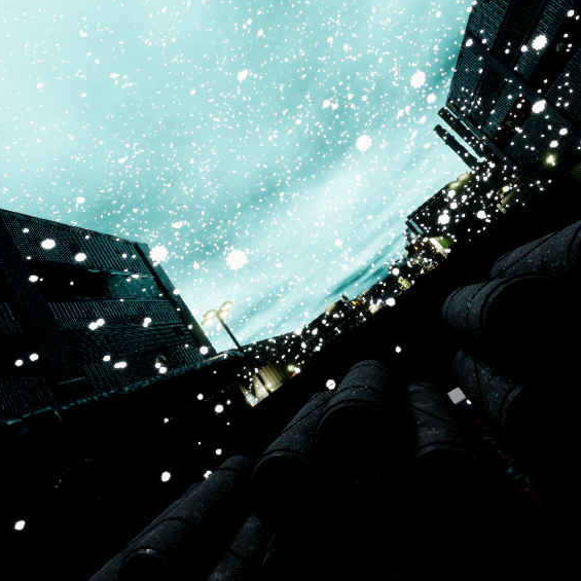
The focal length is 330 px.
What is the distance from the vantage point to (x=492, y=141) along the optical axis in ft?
92.9

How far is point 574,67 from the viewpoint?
17388 mm

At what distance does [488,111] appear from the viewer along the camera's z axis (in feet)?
85.5

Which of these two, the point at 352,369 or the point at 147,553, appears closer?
the point at 147,553

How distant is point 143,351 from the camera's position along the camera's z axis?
47.2ft

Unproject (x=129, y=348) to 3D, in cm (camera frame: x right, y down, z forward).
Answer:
(-661, 235, 1383)

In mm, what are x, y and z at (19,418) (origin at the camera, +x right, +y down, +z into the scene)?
(-6034, 2829, 7635)

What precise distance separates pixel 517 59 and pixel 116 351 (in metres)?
28.3

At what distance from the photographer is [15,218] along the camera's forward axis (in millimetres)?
13481

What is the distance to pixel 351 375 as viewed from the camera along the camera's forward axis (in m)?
4.48

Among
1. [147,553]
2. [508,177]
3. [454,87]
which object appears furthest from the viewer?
[508,177]

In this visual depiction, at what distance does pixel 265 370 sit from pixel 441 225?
51.5 m

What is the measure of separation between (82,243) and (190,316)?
252 inches

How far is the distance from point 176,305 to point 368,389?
1648 cm

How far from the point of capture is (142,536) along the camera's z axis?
442 cm

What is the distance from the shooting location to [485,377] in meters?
3.44

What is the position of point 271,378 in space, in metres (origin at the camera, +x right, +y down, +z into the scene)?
(-2.14, 10.41, 39.40)

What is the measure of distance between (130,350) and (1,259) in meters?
5.31

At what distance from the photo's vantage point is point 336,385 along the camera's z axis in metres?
9.79

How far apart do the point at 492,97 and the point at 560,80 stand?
6677 millimetres

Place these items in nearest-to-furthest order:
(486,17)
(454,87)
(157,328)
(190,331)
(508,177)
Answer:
1. (157,328)
2. (190,331)
3. (486,17)
4. (454,87)
5. (508,177)

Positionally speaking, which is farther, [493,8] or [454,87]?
[454,87]

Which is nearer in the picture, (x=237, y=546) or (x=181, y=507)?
(x=237, y=546)
